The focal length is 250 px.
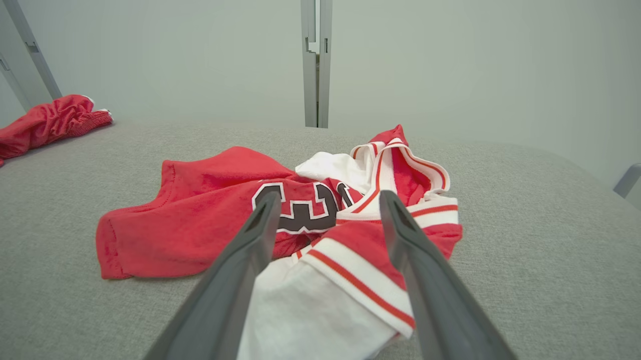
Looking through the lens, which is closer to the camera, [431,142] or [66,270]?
[66,270]

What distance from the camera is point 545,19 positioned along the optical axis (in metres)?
0.551

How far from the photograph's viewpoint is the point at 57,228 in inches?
9.81

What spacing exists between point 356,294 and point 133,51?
102.7cm

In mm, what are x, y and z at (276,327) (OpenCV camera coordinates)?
(-22, 75, 124)

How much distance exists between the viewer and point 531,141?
70.1 cm

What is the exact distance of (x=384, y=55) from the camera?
65.9 cm

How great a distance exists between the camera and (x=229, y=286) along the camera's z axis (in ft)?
0.216

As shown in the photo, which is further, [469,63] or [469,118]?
[469,118]

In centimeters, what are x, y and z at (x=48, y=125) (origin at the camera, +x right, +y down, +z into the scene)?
(-45.3, -9.0, 39.3)

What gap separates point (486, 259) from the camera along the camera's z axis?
8.81 inches

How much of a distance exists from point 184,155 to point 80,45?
867 millimetres

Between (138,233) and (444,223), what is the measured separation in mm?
229

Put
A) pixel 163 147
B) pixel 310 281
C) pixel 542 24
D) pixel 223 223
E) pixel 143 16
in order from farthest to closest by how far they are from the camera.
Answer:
pixel 143 16 → pixel 542 24 → pixel 163 147 → pixel 223 223 → pixel 310 281

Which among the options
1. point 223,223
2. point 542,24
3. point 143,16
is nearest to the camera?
point 223,223

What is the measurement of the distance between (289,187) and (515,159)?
1.288 ft

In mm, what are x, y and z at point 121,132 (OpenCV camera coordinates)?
(-366, -88, 448)

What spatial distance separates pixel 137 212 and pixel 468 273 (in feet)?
0.954

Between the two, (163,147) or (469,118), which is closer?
(163,147)

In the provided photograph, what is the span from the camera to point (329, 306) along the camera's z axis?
4.57 inches

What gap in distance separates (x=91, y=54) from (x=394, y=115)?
104.1 centimetres

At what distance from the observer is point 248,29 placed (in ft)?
2.247

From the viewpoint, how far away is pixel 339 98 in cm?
74.6
